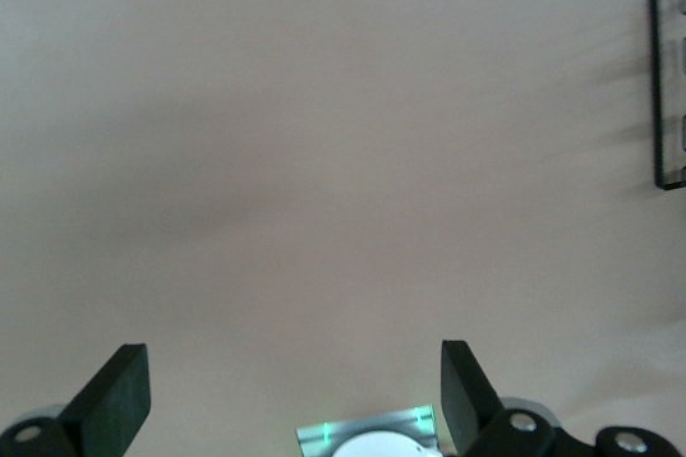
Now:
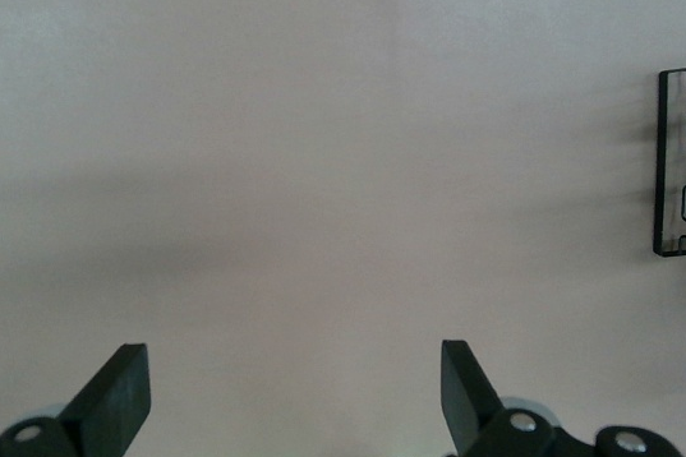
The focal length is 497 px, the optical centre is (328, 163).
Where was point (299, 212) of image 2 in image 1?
[287, 194]
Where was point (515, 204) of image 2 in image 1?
[505, 157]
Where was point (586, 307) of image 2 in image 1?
[589, 247]
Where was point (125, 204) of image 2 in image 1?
[118, 209]
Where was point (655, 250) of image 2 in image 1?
[657, 184]
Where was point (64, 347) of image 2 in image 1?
[91, 344]
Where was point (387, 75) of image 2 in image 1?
[354, 45]
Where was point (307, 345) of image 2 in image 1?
[315, 315]
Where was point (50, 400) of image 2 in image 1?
hidden
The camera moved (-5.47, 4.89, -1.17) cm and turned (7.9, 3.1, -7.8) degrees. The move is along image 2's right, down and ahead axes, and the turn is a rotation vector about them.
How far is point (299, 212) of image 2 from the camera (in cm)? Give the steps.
Same point in image 1: (287, 194)
Lens distortion: small
Without the rotation = (287, 194) rotated by (-7.9, -3.1, 7.8) degrees = (250, 256)
Shift in x = 250 - 299 = -49 px
Pixels from centre = 250 - 328 = -78 px
Depth = (focal length * move right - pixels from centre * move ahead) / shift = (497 * (-5.47) - (-78) * (-1.17)) / (-49) = (-2718.59 - 91.26) / (-49) = -2809.85 / (-49) = 57.3 cm
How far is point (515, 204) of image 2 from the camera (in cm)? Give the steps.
Same point in image 1: (505, 157)
Lens distortion: small
Without the rotation = (505, 157) rotated by (-7.9, -3.1, 7.8) degrees = (472, 247)
Shift in x = 472 - 515 = -43 px
Pixels from centre = 472 - 328 = 144 px
Depth = (focal length * move right - pixels from centre * move ahead) / shift = (497 * (-5.47) - 144 * (-1.17)) / (-43) = (-2718.59 - (-168.48)) / (-43) = -2550.11 / (-43) = 59.3 cm
